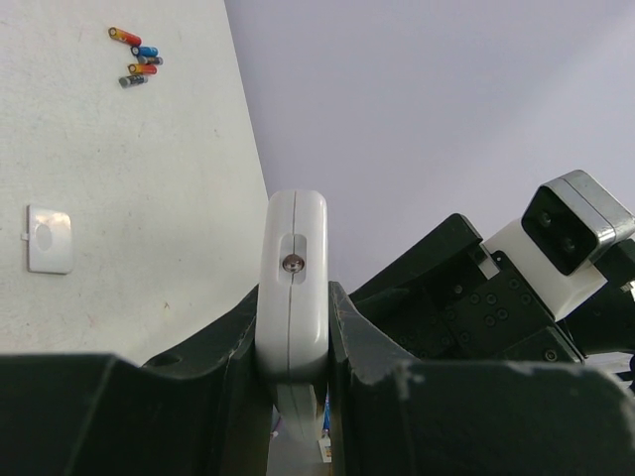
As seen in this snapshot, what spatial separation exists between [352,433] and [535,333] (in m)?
0.17

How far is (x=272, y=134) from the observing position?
811 mm

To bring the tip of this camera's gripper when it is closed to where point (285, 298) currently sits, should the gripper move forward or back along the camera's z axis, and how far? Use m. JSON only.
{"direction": "back", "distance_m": 0.053}

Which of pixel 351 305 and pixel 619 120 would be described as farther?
pixel 619 120

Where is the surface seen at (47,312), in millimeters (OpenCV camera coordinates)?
(-191, 50, 275)

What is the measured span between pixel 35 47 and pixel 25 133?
7.8 cm

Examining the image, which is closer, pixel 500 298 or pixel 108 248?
pixel 500 298

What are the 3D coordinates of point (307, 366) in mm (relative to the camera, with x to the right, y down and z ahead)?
(-2, 30, 93)

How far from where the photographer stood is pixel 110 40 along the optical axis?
396 millimetres

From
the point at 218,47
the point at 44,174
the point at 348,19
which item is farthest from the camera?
the point at 348,19

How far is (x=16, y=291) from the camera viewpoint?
25.6 cm

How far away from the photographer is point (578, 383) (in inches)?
1.28

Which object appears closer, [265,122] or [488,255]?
[488,255]

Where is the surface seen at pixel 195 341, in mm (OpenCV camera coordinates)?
(-26, 22, 86)

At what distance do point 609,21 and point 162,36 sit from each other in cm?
74.0

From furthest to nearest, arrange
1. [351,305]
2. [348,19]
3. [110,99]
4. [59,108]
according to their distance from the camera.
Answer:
1. [348,19]
2. [110,99]
3. [59,108]
4. [351,305]

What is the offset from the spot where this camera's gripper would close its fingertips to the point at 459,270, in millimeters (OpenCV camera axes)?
(92, 0, 84)

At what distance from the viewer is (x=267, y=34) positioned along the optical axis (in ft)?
2.56

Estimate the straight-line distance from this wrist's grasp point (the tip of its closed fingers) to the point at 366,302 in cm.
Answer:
7.8

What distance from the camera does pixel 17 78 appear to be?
0.934 ft

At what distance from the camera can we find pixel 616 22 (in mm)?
671

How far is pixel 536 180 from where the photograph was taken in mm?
738

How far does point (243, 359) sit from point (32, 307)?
0.26 m

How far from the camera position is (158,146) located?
1.472 ft

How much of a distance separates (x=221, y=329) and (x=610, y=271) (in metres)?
0.19

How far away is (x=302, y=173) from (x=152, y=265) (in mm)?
467

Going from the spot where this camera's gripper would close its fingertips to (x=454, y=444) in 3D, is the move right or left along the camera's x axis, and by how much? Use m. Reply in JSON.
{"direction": "right", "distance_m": 0.016}
